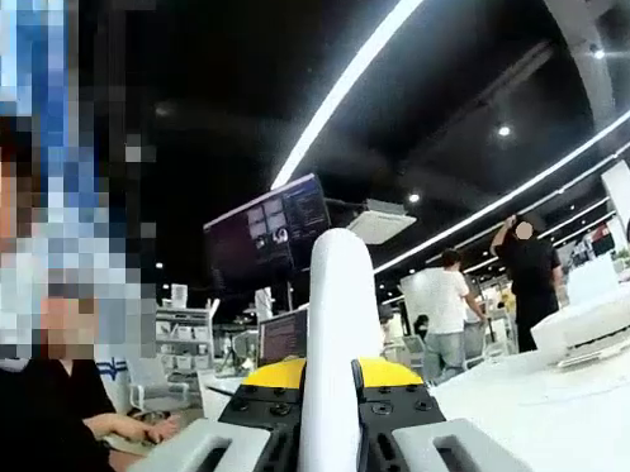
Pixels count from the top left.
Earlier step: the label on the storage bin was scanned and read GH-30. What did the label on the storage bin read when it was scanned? GH-30
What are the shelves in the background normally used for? Storing or displaying things
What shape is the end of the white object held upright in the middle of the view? Rounded, like a dome
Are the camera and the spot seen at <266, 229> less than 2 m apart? yep
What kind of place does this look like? It looks like a large indoor workspace with a dark ceiling and bright strip lights.
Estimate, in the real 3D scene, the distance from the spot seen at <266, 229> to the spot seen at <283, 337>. 0.41 m
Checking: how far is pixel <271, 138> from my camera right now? 2.61 m
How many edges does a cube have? 12 edges
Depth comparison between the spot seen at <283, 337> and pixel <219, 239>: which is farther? pixel <219, 239>
